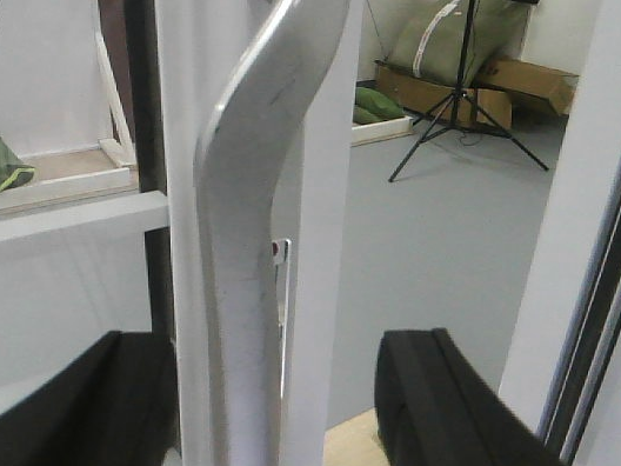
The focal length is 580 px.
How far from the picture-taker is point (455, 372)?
0.314ft

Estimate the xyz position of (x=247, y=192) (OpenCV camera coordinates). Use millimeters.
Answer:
(-21, -13, 191)

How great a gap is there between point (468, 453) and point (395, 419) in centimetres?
1.8

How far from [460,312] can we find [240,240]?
1682 mm

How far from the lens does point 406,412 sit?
0.09 m

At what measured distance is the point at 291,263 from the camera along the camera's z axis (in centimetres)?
28.4

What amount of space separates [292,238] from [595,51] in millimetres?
277

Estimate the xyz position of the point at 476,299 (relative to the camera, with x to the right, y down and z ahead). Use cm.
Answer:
(51.9, 20.7, 185.7)

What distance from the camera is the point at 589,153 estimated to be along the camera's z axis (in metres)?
0.42

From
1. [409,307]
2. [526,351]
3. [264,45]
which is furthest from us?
[409,307]

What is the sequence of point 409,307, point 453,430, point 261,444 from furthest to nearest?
point 409,307 → point 261,444 → point 453,430

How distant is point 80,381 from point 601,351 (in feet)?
1.49

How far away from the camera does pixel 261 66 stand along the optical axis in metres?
0.16

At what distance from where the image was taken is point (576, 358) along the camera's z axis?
1.541ft

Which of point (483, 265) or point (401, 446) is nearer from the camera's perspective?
point (401, 446)

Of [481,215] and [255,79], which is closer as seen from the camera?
[255,79]

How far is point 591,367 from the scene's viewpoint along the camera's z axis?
1.532 feet

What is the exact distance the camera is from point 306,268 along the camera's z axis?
0.774 feet

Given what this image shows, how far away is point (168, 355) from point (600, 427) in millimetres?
478

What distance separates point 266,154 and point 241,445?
134mm

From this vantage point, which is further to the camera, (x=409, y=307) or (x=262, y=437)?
(x=409, y=307)

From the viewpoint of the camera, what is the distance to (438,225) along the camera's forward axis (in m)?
2.30

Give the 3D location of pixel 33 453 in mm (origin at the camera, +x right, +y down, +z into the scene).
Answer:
(-34, 27, 71)
